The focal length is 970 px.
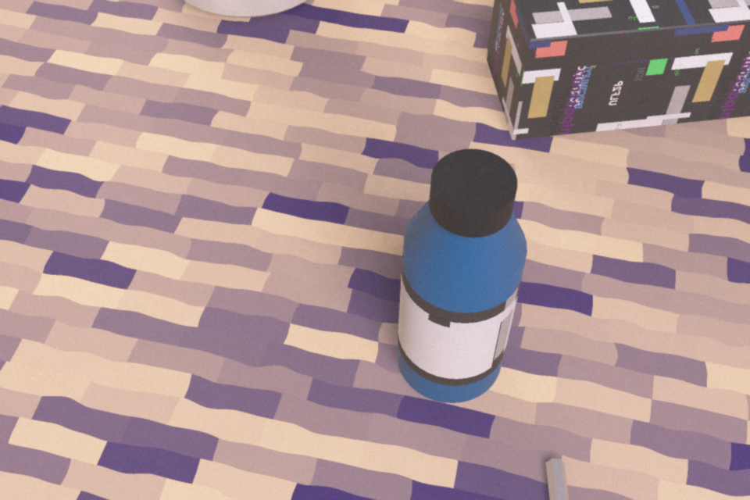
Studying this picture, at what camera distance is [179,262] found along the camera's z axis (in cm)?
45.8

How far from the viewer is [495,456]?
40.0 cm

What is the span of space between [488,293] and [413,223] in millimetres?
38

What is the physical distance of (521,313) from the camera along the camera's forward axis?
44.3 centimetres

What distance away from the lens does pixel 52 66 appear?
21.17 inches

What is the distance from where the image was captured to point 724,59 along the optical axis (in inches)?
19.02

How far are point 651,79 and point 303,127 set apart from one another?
0.589ft

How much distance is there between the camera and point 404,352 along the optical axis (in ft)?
1.332

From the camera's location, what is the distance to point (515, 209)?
18.90 inches

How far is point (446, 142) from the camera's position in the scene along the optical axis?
0.507 meters

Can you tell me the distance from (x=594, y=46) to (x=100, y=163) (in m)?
0.253

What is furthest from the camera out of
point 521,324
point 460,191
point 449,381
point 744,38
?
point 744,38

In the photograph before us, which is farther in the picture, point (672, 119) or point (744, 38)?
point (672, 119)

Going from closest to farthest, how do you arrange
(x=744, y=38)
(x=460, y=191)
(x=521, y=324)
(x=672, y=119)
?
(x=460, y=191)
(x=521, y=324)
(x=744, y=38)
(x=672, y=119)

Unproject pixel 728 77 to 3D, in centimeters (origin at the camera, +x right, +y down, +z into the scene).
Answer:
(18.0, -8.8, 49.4)

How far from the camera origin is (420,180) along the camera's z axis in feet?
1.611

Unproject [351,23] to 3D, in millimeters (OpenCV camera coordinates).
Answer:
(-14, -131, 563)

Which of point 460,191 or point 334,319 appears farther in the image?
point 334,319

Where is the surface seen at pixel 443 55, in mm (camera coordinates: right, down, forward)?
(39, -110, 548)

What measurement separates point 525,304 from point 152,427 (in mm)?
174

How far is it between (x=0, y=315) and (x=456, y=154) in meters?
0.230

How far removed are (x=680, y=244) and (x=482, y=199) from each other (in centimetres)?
17.8
